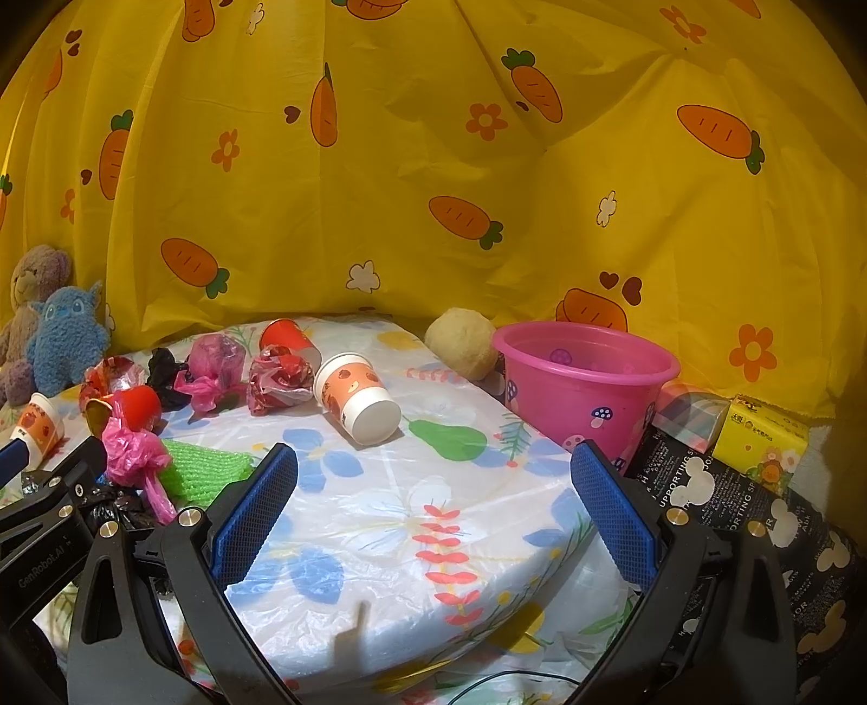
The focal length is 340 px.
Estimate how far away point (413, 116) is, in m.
0.558
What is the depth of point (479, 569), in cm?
18.8
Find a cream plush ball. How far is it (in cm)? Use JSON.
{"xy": [459, 336], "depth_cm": 59.2}
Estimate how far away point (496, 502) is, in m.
0.249
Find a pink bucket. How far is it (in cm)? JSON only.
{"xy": [576, 380], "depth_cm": 29.7}
